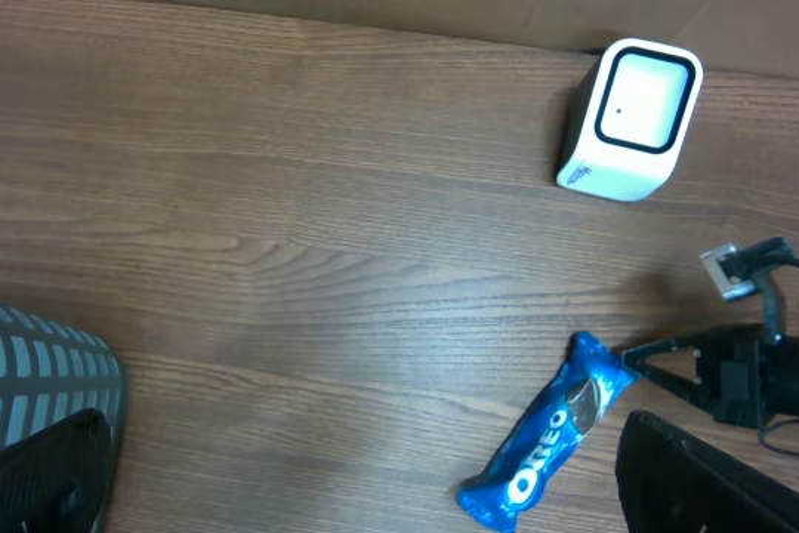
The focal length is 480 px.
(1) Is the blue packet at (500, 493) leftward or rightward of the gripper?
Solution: right
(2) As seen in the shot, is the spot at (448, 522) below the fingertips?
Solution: yes
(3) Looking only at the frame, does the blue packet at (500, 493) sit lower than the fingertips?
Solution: yes
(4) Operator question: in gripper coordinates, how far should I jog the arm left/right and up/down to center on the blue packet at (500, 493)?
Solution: 12 centimetres right and 28 centimetres down
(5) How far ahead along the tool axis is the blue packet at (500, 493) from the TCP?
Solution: roughly 21 centimetres
